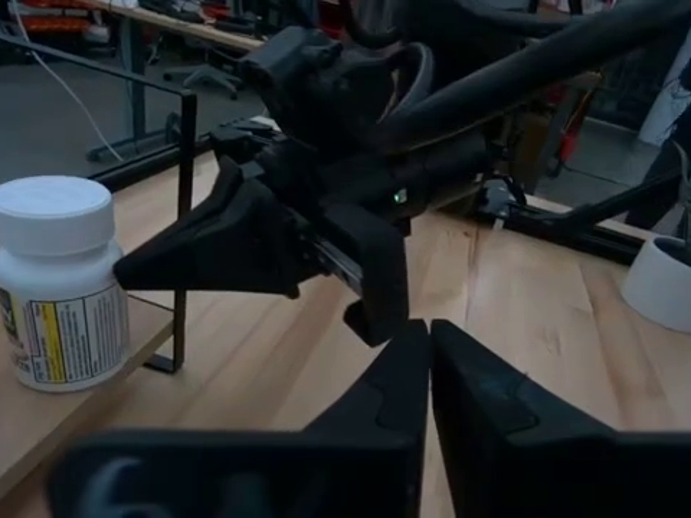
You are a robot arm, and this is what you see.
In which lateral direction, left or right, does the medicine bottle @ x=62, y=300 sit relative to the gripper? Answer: left
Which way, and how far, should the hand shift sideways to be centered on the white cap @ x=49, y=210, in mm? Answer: 145 millimetres to the left
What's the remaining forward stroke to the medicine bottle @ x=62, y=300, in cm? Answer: 8 centimetres
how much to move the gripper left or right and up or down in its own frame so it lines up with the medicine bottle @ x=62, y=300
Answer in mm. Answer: 150 millimetres to the left, 26 millimetres down
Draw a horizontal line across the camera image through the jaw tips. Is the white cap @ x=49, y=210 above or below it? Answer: above
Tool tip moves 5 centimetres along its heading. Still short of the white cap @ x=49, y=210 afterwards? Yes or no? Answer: yes
